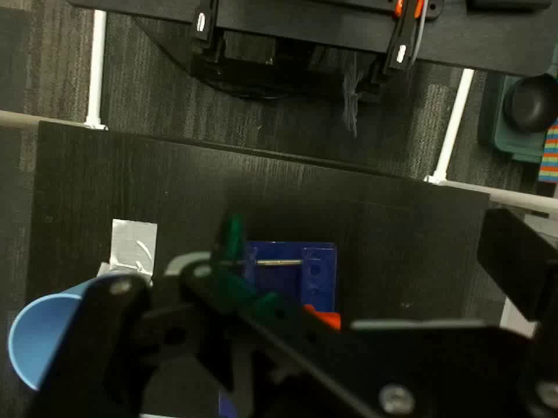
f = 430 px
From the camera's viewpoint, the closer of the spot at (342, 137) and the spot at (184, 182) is the spot at (184, 182).
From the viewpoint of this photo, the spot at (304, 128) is one hundred twenty-seven centimetres away.
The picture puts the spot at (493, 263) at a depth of fourteen centimetres.
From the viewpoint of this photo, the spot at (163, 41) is one hundred twenty-four centimetres away.
